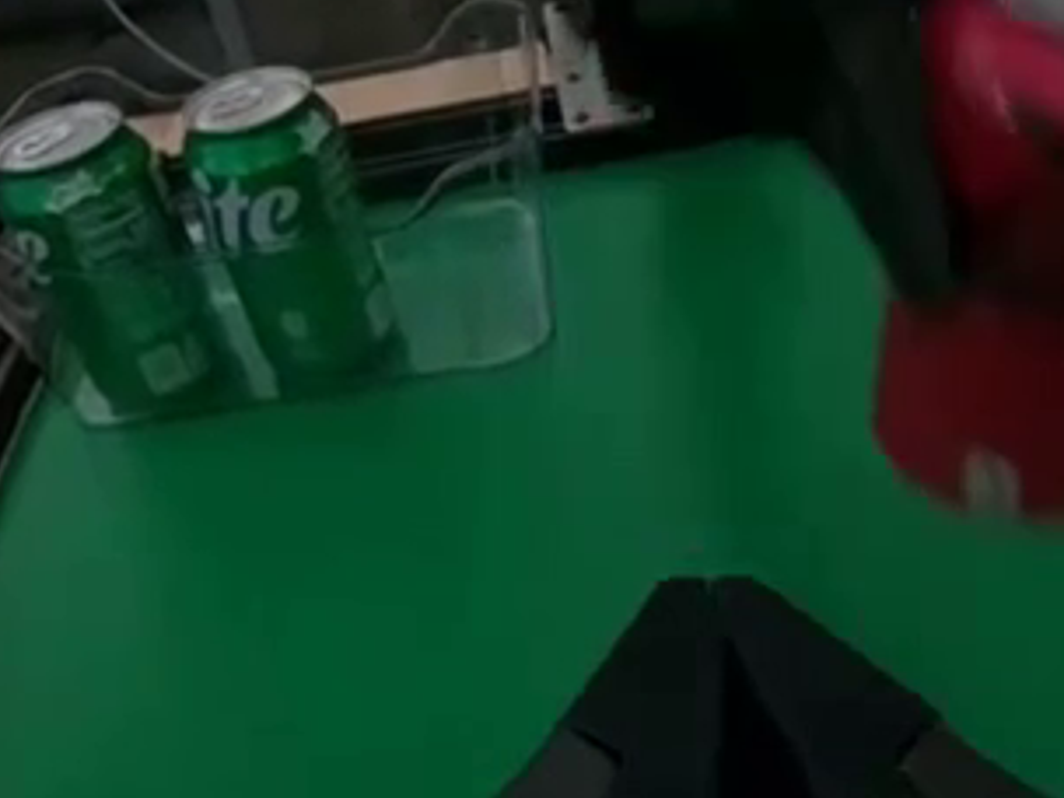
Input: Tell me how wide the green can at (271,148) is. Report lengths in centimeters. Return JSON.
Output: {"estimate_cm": 6}
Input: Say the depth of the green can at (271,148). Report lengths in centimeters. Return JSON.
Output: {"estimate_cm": 44}
